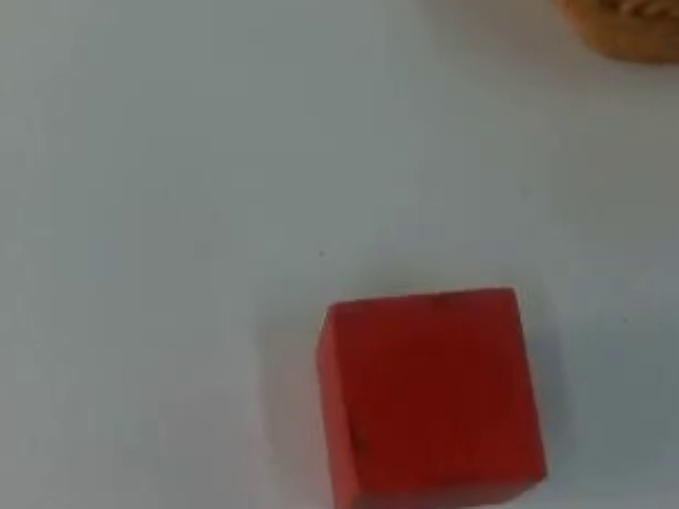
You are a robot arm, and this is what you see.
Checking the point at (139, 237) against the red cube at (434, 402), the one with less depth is the red cube at (434, 402).
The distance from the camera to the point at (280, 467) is 37.7 cm.
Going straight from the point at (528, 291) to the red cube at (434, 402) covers 7.7 cm.
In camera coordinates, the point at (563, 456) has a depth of 38.5 cm.
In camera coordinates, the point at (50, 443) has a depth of 37.4 cm.
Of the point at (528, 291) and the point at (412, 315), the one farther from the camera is the point at (528, 291).
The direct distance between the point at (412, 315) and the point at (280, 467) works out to 6.5 cm.
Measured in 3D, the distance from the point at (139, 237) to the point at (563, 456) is 13.6 cm.
